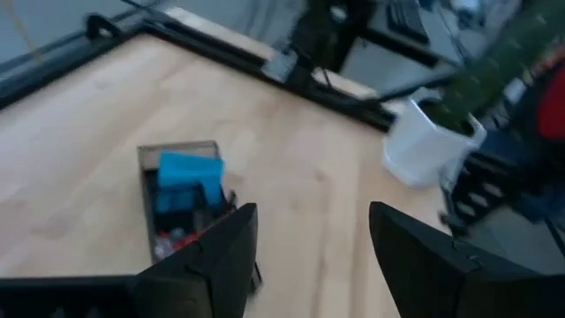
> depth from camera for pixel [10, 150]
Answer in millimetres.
It's 360 mm away.
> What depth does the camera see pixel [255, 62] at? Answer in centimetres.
It's roughly 67.4 cm from the lens.
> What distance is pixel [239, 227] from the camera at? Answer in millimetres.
83 mm, roughly.
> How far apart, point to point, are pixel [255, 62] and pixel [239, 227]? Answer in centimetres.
They're about 64.6 cm apart.
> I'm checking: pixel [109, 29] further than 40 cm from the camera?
Yes
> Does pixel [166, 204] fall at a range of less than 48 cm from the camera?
Yes
